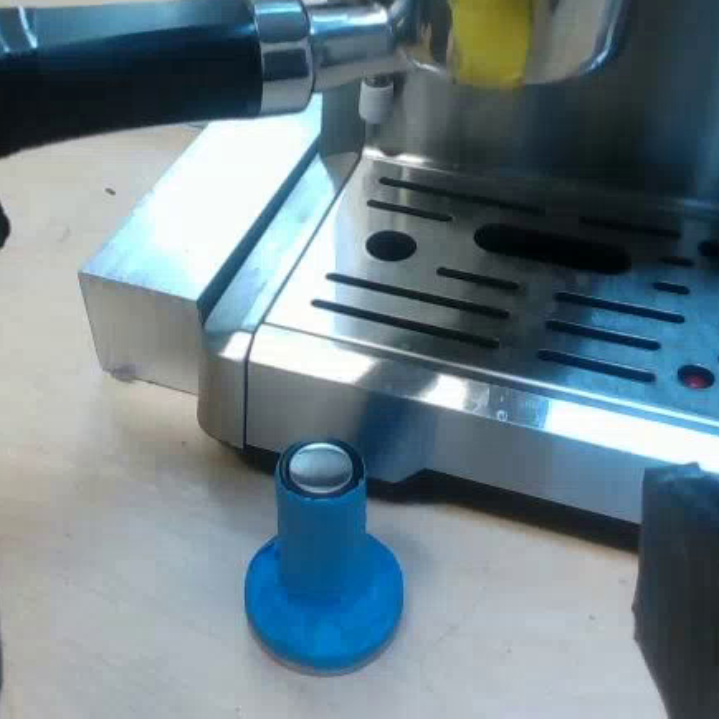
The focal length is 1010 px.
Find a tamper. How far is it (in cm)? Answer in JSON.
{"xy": [323, 567], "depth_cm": 29.4}
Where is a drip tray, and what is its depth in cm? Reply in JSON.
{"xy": [536, 309], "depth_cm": 34.6}
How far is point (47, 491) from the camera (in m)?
0.369
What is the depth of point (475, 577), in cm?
33.4
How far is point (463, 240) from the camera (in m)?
0.377
